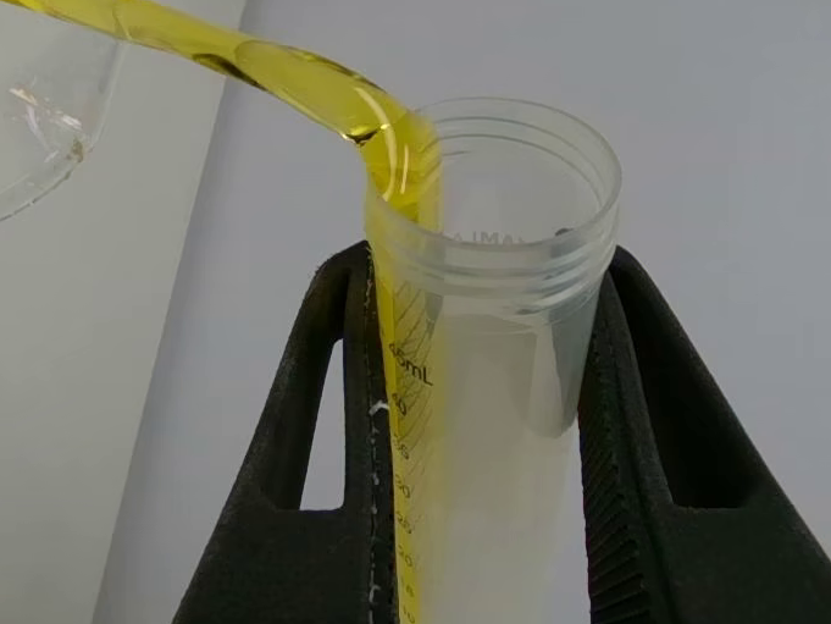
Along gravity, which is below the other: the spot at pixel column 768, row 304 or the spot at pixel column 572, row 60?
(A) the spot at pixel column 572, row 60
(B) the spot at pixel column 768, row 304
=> A
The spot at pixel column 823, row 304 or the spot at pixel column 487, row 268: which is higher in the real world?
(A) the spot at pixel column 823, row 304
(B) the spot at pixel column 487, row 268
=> A
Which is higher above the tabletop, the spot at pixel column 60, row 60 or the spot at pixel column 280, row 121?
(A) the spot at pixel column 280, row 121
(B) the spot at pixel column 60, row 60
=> A
